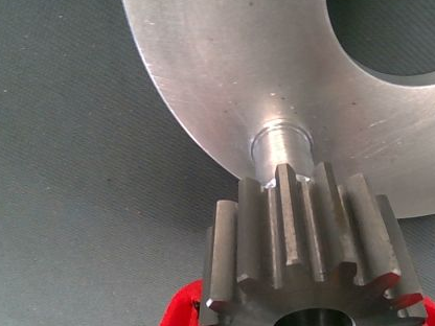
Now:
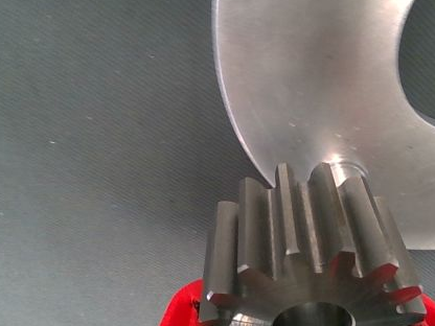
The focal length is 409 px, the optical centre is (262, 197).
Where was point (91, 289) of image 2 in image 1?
[40, 281]
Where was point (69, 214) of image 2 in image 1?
[2, 200]
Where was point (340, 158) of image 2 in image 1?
[278, 119]
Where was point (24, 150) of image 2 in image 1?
out of view
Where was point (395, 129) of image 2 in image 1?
[335, 83]
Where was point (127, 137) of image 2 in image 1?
[49, 110]
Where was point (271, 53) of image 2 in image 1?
[185, 3]
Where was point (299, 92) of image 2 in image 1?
[223, 46]
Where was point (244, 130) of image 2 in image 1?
[168, 93]
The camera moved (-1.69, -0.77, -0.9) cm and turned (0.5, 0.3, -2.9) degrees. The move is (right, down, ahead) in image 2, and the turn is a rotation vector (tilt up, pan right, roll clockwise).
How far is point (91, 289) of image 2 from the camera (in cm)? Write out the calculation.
Match in image 1: (40, 281)
Lens distortion: small
With the camera's turn undone = (40, 281) rotated by (-0.5, -0.3, 2.9) degrees = (33, 274)
Parallax in x = 33 - 91 = -58 px
Pixels from centre = 33 - 262 = -229 px
Depth = (focal length · move right - pixels from centre · move ahead) / parallax = (409 · (-1.69) - (-229) · (-0.9)) / (-58) = (-691.21 - 206.1) / (-58) = -897.31 / (-58) = 15.5 cm
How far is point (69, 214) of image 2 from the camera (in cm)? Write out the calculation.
Match in image 1: (2, 200)
Lens distortion: small
With the camera's turn undone = (2, 200) rotated by (-0.5, -0.3, 2.9) degrees = (-1, 190)
Parallax in x = -1 - 69 = -70 px
Pixels from centre = -1 - 262 = -263 px
Depth = (focal length · move right - pixels from centre · move ahead) / parallax = (409 · (-1.69) - (-263) · (-0.9)) / (-70) = (-691.21 - 236.7) / (-70) = -927.91 / (-70) = 13.3 cm
